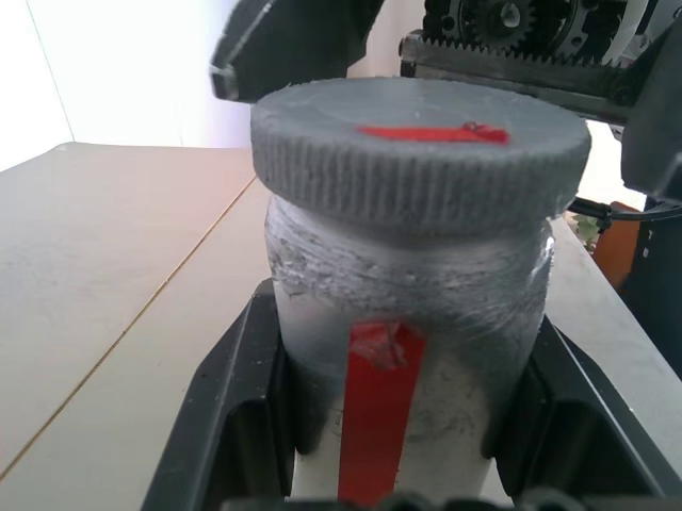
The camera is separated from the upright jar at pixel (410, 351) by 5.5 centimeters.
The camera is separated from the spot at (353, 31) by 10.5 centimeters.
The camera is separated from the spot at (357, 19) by 10.5 centimeters.
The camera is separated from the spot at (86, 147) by 74.3 centimeters.
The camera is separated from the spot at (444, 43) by 10.6 centimeters.
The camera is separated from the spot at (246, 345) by 6.5 centimeters.
